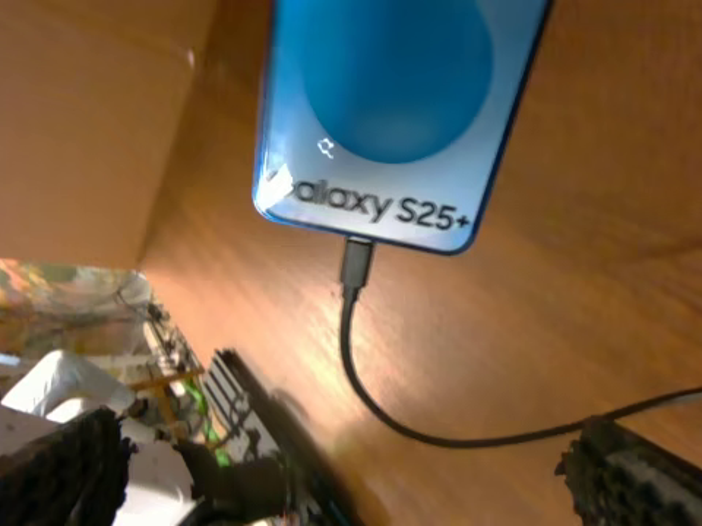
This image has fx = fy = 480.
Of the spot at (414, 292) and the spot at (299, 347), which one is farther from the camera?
The spot at (299, 347)
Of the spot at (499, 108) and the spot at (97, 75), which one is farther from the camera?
The spot at (97, 75)
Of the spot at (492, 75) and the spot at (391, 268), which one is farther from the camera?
The spot at (391, 268)
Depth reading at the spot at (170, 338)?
Around 231.5 centimeters
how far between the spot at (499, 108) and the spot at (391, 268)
Around 32.5 centimeters
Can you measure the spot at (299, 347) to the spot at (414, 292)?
Around 17.1 centimeters
